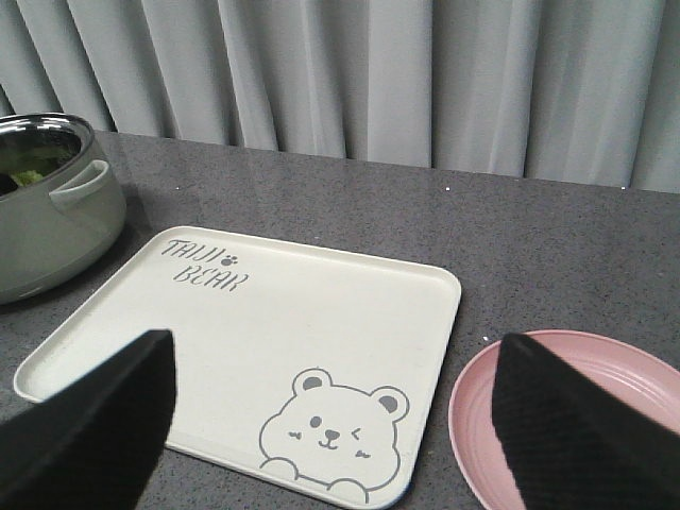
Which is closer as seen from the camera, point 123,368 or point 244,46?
point 123,368

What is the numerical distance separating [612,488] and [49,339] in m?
0.556

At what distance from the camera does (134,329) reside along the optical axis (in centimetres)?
54.0

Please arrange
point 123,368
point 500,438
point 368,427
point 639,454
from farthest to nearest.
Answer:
point 368,427
point 500,438
point 123,368
point 639,454

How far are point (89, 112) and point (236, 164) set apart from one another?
0.338 m

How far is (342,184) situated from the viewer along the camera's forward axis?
752 millimetres

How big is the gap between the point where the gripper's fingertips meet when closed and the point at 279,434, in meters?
0.337

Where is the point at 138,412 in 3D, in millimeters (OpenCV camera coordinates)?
(-38, 32, 99)

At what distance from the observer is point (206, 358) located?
19.70 inches

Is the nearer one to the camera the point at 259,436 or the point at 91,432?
the point at 91,432

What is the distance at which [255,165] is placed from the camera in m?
0.821

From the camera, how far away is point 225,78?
83.5 cm

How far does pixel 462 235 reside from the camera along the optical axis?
0.632m

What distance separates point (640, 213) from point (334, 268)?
377mm

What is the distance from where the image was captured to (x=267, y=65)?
31.04 inches

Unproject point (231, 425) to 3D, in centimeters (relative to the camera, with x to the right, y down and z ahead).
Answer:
(-9.0, 15.3, 43.9)

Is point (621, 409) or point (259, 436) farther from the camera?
point (259, 436)

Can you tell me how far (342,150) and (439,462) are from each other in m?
0.515

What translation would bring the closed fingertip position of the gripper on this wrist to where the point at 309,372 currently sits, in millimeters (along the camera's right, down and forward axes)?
(-28, 89, 356)

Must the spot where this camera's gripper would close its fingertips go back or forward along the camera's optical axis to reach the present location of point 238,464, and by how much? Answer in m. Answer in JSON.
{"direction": "forward", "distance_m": 0.290}

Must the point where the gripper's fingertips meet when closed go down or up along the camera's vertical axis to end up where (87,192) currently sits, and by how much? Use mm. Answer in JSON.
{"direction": "up", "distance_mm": 80}

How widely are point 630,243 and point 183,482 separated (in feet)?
1.691

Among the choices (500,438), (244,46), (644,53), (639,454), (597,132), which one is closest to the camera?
(639,454)

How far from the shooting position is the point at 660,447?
0.076m

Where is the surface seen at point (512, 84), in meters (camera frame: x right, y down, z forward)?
(0.212, -0.193, 0.655)

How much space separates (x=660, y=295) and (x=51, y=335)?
1.973ft

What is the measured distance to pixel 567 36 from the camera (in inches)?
24.61
